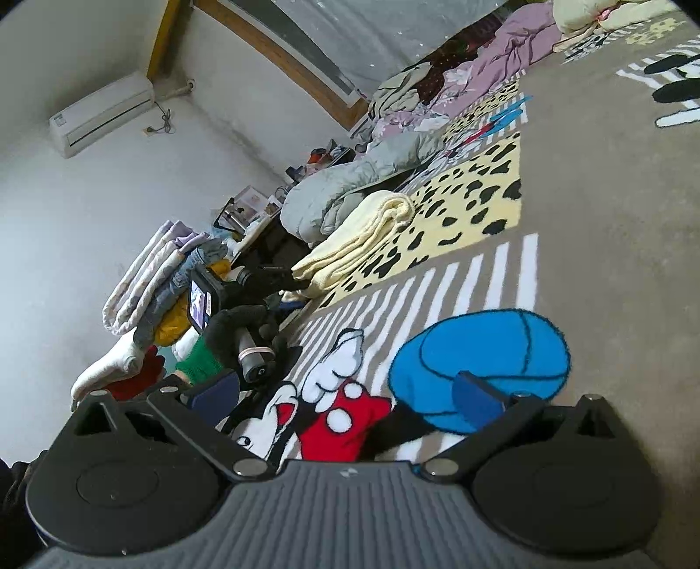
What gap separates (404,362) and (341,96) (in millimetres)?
1881

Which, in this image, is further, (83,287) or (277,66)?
(277,66)

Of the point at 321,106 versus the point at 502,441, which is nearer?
the point at 502,441

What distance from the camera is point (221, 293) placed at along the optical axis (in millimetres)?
355

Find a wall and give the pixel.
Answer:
(110, 218)

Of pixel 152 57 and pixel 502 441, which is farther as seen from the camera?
pixel 152 57

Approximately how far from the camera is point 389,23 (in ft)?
3.595

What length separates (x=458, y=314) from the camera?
18.7 centimetres

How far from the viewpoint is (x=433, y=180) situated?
0.482 meters

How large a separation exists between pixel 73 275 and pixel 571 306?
1921mm

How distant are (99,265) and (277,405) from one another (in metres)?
1.684

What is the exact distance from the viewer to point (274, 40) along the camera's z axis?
1504 mm

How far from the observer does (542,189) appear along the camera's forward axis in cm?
20.6

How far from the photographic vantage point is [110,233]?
1.452 meters

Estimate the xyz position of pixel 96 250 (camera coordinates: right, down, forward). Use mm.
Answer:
(-1361, -244, 1380)

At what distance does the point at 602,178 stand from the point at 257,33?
84.32 inches

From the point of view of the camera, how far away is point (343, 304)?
14.50 inches

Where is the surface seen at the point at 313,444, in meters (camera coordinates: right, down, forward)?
(-0.021, 0.097, 0.197)
